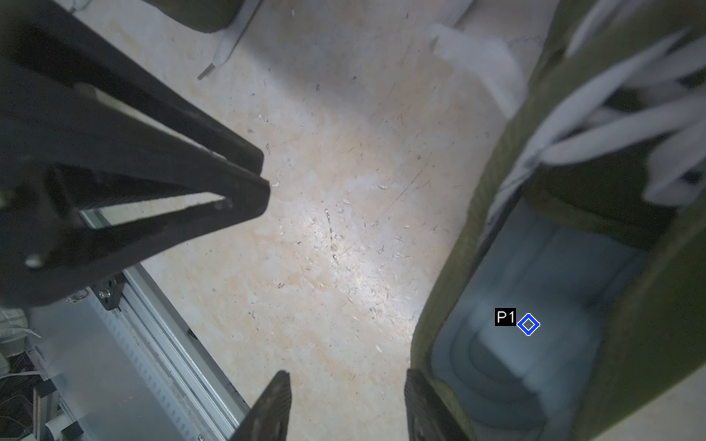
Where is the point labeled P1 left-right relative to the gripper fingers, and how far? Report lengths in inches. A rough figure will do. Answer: 4in to the right
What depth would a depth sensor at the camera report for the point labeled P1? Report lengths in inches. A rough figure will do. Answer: Approx. 5in
